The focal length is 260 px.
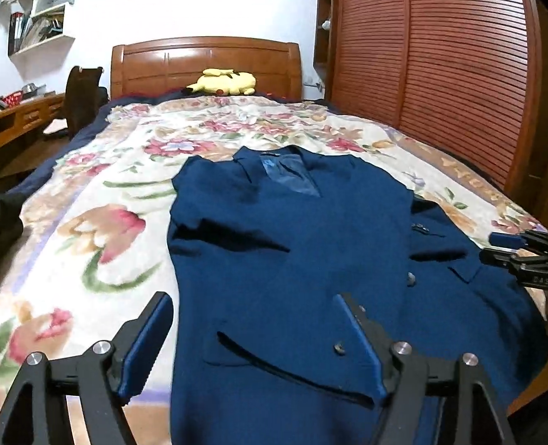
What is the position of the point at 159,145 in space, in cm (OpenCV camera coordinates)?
(-31.7, -21.9, 65.1)

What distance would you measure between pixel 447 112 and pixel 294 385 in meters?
1.230

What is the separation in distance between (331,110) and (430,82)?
0.767 meters

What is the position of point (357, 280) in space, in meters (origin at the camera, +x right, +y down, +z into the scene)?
(0.084, 0.057, 0.243)

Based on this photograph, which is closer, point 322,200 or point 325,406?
point 325,406

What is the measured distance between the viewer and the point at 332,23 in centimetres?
140.6

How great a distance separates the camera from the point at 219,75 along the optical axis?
1517mm

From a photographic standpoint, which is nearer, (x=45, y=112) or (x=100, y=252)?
(x=100, y=252)

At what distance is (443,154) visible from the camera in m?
0.767

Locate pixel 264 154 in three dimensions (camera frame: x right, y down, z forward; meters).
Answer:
(-0.022, -0.161, 0.600)

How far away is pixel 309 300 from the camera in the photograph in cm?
22.1

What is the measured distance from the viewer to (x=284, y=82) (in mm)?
1822

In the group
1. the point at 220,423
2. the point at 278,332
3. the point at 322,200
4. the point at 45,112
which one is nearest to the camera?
the point at 220,423

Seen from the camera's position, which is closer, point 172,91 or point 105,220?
point 105,220

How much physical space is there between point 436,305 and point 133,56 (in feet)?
6.774

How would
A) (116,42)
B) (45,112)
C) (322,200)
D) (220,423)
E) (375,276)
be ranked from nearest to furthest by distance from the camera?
(220,423)
(375,276)
(322,200)
(45,112)
(116,42)

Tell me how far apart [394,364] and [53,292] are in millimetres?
308

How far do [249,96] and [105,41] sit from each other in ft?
4.024

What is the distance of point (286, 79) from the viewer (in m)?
1.820

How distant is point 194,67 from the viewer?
1.542 metres

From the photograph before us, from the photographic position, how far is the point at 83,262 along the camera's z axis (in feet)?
0.811

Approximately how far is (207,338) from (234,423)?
73 millimetres

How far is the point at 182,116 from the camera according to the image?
107.5cm
